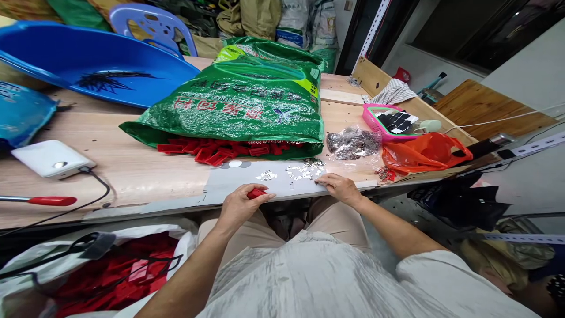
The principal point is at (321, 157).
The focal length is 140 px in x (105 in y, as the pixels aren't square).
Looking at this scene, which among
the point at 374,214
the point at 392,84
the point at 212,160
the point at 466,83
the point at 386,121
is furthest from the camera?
the point at 466,83

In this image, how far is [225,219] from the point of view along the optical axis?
0.259 metres

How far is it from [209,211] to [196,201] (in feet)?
0.353

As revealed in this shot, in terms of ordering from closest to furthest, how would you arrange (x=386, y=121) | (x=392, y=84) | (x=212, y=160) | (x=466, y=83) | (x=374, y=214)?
(x=374, y=214), (x=212, y=160), (x=386, y=121), (x=392, y=84), (x=466, y=83)

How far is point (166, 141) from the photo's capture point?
1.327 feet

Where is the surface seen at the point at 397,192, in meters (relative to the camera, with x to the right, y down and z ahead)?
(0.422, 0.262, 0.781)

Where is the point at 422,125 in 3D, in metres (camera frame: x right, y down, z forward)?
(0.362, -0.149, 0.502)

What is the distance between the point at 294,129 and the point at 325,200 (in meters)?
0.339

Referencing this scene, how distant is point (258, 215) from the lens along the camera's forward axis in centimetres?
44.4

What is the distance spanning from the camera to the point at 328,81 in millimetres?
962

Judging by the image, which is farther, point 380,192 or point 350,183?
point 380,192

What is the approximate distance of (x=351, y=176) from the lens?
18.07 inches

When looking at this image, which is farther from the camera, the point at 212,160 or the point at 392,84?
the point at 392,84

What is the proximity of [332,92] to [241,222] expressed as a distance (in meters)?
0.913

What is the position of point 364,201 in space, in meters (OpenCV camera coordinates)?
(0.105, 0.146, 0.350)

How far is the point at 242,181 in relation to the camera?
0.385 meters

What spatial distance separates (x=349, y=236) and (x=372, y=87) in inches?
41.57

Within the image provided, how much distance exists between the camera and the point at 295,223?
85.1 cm

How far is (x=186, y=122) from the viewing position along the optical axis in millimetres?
391

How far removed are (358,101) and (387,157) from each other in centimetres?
49.0

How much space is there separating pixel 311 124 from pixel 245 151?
240mm

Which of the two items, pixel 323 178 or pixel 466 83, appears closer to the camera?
pixel 323 178

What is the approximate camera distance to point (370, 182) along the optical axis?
458 millimetres
